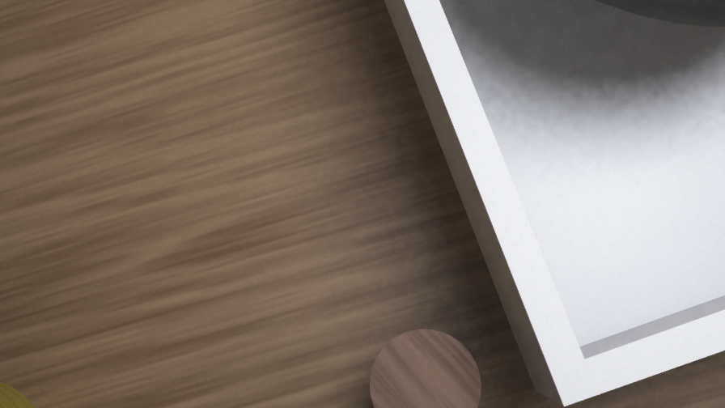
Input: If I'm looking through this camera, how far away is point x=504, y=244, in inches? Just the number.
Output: 11.7
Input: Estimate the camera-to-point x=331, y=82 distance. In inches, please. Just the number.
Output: 17.5
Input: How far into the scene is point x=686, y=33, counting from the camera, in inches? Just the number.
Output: 16.6
